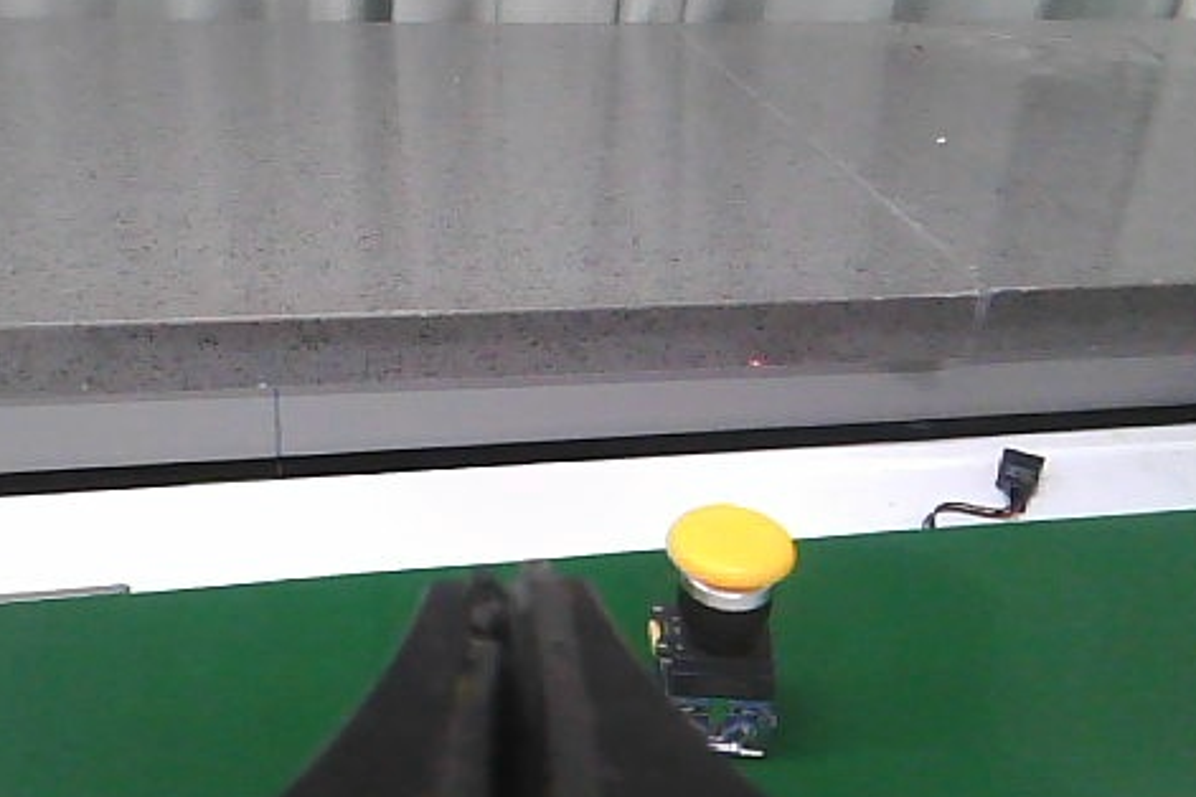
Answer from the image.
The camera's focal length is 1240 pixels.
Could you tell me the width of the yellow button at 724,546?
1.5 inches.
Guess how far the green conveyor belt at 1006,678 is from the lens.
16.9 inches.
